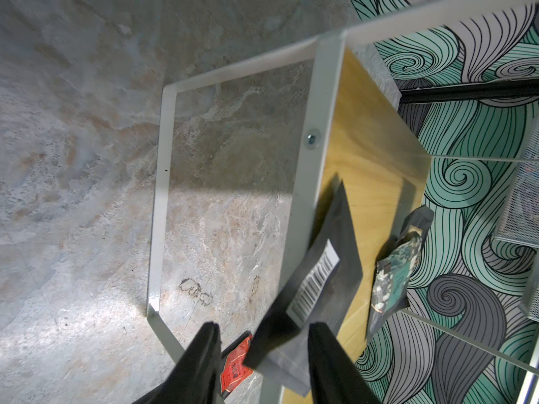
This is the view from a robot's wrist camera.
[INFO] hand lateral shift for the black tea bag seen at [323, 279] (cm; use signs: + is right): +2.6
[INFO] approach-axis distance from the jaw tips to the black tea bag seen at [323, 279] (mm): 14
